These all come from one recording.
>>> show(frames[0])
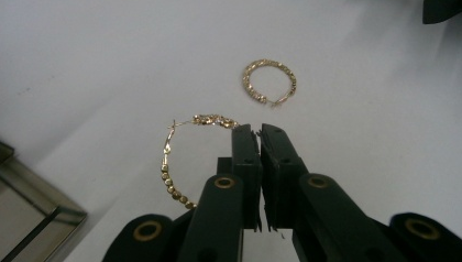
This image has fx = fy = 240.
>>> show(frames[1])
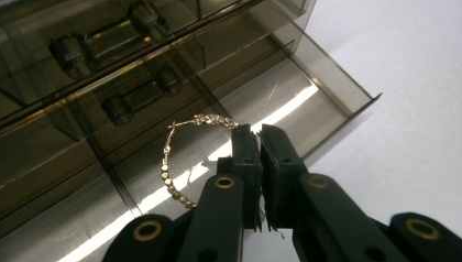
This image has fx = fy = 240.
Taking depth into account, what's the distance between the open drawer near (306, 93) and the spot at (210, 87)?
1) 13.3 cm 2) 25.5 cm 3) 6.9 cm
3)
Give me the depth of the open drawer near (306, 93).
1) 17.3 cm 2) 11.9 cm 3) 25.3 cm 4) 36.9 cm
1)
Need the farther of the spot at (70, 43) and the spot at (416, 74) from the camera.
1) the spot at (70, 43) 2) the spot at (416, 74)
2)
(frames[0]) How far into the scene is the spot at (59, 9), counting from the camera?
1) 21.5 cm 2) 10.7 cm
1)
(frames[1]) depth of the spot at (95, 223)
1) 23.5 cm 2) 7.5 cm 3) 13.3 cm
3)
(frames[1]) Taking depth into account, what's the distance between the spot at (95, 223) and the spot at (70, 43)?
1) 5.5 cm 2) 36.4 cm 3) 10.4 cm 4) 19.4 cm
3)
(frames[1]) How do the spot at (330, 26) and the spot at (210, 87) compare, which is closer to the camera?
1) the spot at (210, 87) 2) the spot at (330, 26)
1)
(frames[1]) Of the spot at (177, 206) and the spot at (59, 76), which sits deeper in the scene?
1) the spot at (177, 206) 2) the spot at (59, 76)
1)
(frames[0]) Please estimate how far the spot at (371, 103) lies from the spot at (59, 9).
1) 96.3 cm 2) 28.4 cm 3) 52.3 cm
2)
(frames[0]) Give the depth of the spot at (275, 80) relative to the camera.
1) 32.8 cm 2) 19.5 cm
2)
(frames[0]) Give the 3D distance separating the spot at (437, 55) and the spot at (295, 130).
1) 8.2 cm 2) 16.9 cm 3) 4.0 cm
2)
